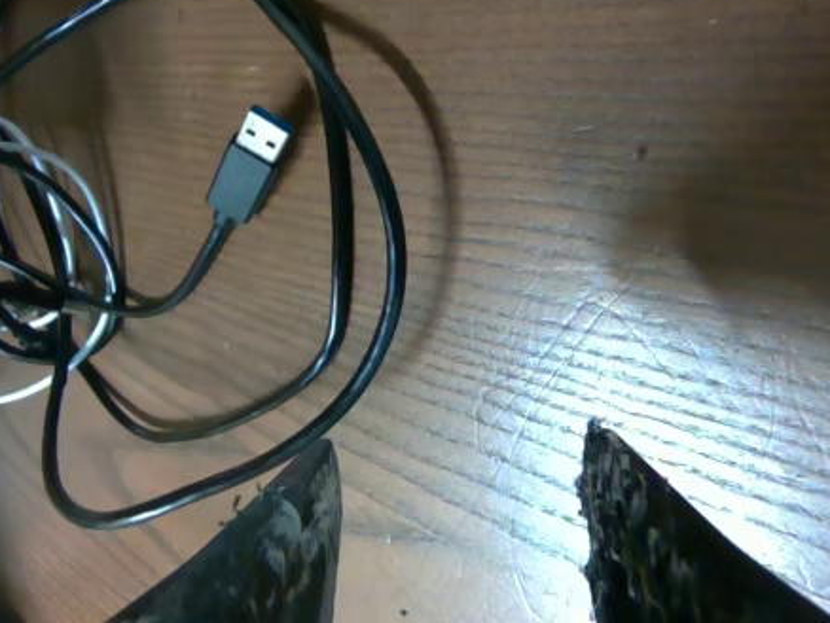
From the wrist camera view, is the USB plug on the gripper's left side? Yes.
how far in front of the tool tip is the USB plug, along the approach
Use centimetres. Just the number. 9.8
